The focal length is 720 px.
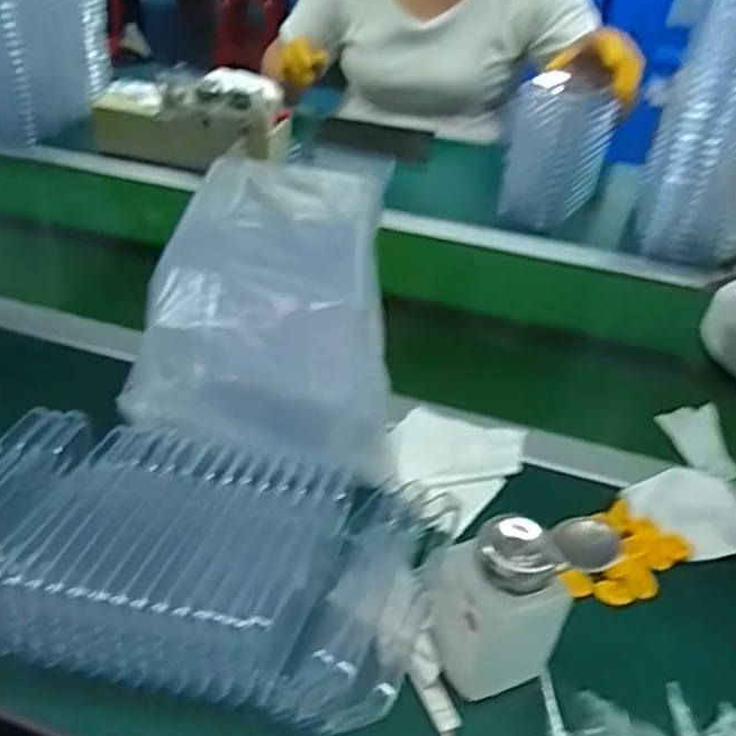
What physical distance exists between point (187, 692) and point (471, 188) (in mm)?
973

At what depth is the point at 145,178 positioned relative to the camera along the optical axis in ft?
3.186

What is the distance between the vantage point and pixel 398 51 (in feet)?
4.059

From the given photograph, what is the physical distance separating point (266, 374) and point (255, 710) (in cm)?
20.0

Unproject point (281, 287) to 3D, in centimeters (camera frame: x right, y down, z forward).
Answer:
(-6.2, -5.8, 50.0)

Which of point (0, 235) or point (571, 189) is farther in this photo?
point (571, 189)

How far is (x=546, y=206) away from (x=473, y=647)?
0.664 metres

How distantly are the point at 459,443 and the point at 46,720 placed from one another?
0.353 meters

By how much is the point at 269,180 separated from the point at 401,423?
0.237 metres

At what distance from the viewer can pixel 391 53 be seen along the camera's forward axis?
124.0cm

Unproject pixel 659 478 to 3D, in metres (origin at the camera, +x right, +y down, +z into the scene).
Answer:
(0.219, 0.082, 0.601)

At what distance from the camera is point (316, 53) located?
107.9cm

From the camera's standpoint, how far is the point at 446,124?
131.1cm

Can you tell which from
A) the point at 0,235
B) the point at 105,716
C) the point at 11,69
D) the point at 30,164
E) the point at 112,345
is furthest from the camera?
the point at 11,69

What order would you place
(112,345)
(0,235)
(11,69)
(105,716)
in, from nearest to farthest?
(105,716) < (112,345) < (0,235) < (11,69)

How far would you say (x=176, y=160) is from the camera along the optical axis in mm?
980

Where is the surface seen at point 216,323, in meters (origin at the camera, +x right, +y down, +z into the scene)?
(-0.105, -0.032, 0.486)

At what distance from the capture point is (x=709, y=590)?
0.533 meters

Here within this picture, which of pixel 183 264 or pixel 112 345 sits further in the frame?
pixel 112 345

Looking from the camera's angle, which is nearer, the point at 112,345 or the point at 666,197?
the point at 112,345

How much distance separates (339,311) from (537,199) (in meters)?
0.542

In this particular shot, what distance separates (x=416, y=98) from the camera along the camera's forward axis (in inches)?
50.18

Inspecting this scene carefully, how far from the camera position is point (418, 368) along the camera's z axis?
103.1 cm
